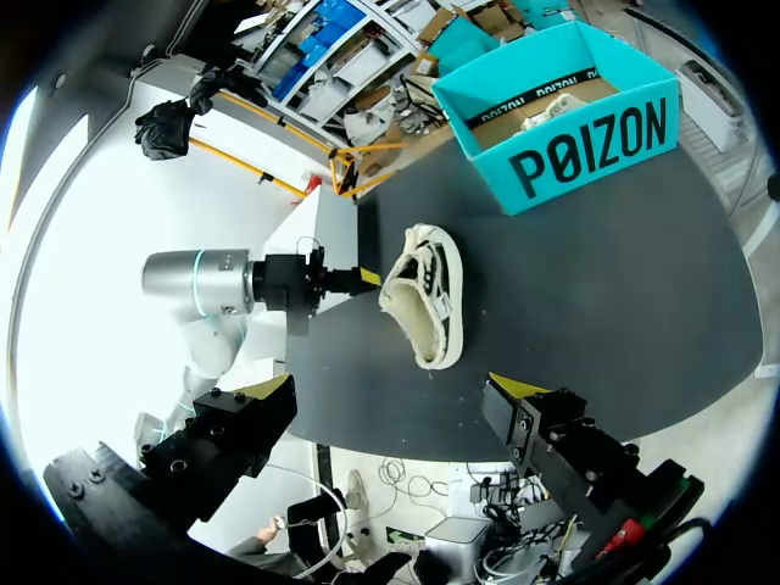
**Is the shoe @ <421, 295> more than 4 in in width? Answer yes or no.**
Yes.

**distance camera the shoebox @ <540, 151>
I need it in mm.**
Roughly 266 mm.

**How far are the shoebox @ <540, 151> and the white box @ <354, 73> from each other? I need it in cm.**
Roughly 201.1 cm.

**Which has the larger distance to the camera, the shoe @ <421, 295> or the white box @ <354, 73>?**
The white box.

